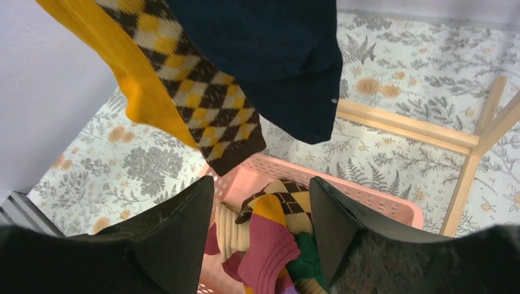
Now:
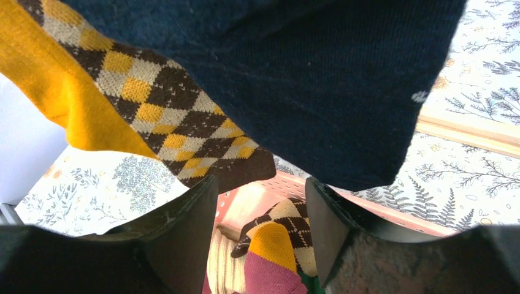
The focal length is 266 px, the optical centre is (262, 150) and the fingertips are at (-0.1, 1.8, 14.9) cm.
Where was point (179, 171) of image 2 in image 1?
[209, 154]
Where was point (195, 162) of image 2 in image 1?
[218, 146]
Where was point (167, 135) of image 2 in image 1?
[205, 128]
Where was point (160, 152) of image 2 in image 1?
[200, 141]
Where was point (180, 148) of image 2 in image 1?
[212, 136]
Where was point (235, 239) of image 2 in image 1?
[237, 211]
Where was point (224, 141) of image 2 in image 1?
[235, 127]
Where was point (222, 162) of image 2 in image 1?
[233, 143]
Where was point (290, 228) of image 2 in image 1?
[281, 200]
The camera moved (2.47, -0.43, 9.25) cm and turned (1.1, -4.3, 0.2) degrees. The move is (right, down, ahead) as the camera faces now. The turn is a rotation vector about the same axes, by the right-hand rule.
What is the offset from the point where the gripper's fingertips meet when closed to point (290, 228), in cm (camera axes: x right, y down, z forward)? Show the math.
Same point in image 1: (281, 200)
Lens distortion: small
With the camera's turn undone = (281, 200) rotated by (-1.1, 4.3, -0.2) degrees = (302, 206)
Disparity in y = 206 - 228 = -22 px
Pixels from centre = 206 - 150 = 56 px
Depth = (focal length · move down - pixels from centre · move ahead) / disparity = (266 · (-0.43) - 56 · 9.25) / (-22) = (-114.38 - 518) / (-22) = -632.38 / (-22) = 28.7 cm
Right of the camera = (x - centre x) · depth / focal length = (290 - 262) · 28.7 / 266 = 3.0 cm
Down from the camera = (y - centre y) · depth / focal length = (228 - 150) · 28.7 / 266 = 8.4 cm
From the fingertips = (right, down, depth) - fingertips = (3.0, 8.4, 28.7) - (-0.1, 1.8, 14.9) = (3.1, 6.6, 13.8) cm
Between the fingers? no
